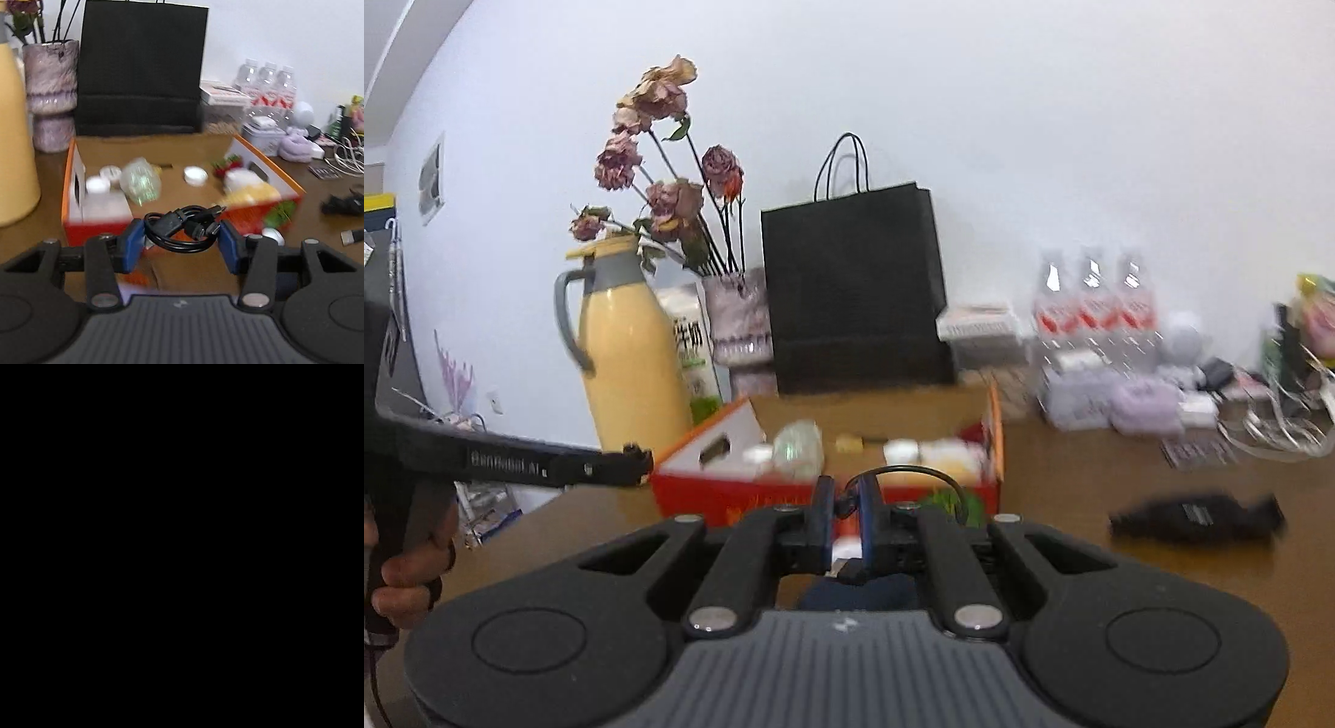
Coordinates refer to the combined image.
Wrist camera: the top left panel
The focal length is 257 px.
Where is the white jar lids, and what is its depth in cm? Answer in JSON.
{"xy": [196, 174], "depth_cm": 46.1}
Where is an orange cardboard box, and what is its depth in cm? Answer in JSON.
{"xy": [70, 177], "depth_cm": 31.9}
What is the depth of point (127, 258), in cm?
10.1
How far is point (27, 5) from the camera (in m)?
0.302
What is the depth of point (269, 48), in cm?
61.2
